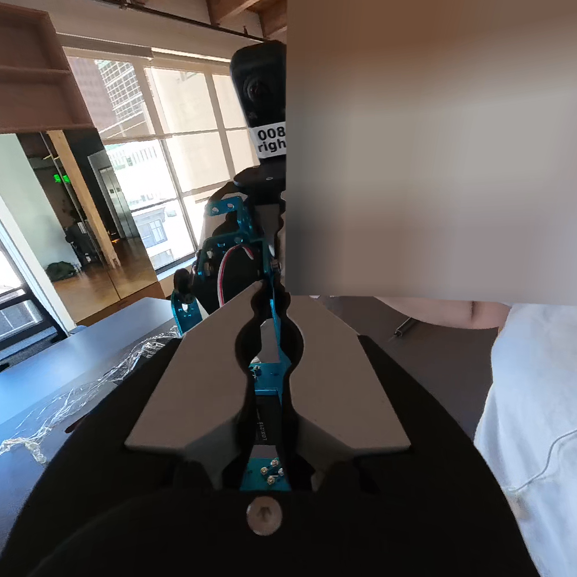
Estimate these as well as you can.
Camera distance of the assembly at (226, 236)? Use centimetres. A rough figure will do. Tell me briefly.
16 cm or so.

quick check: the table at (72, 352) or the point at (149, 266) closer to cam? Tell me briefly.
The table at (72, 352) is closer to the camera.

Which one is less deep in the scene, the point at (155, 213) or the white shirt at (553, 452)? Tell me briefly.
The white shirt at (553, 452) sits closer.

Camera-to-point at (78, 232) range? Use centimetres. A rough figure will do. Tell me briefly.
It's about 266 cm away.

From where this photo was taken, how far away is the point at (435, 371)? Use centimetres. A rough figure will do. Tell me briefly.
It's 48 cm away.

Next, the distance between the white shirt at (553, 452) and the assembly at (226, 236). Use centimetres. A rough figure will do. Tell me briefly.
30 cm or so.

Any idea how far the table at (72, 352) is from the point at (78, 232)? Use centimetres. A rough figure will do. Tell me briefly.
I'd say 152 cm.

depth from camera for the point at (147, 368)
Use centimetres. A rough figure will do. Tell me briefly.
8 cm from the camera.

